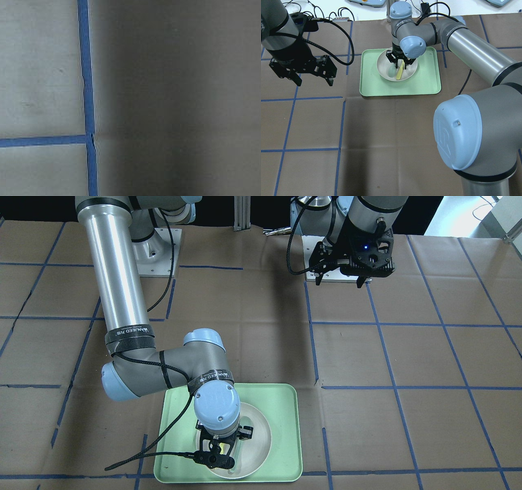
> Between point (68, 26) and point (239, 169), which is further from where the shot was taken?
Farther: point (239, 169)
> How far back from the lens is point (239, 94)?
It's 19.7 in away.
> how far between point (253, 144) and point (68, 26)
Roughly 9.4 in.
> How far do you reckon point (239, 94) is from point (83, 29)?
~7.0 in
> distance from camera to point (30, 184)?
It's roughly 20.6 in from the lens.
